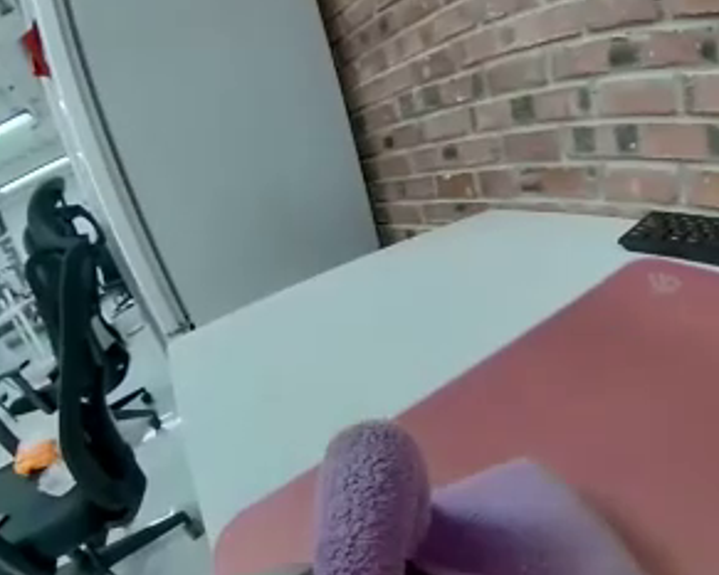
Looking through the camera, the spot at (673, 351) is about 193 mm away.
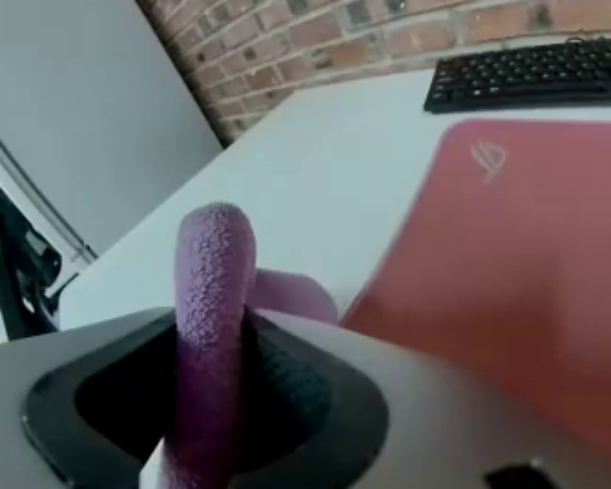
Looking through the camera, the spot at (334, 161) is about 312 mm away.
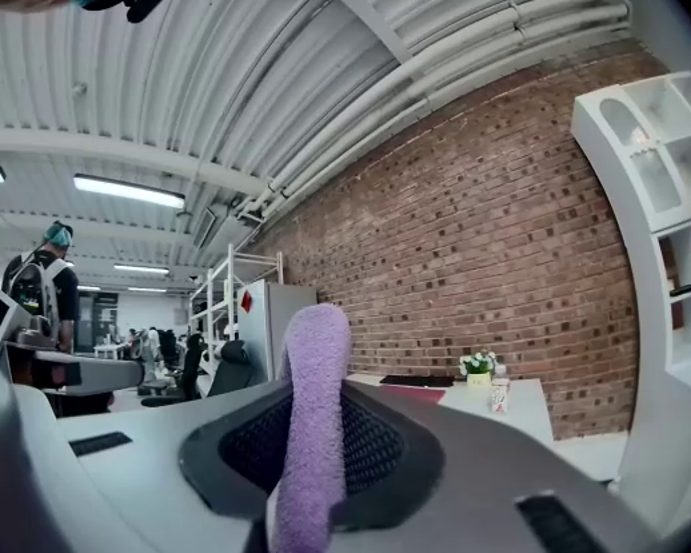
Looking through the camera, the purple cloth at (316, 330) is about 100 mm away.
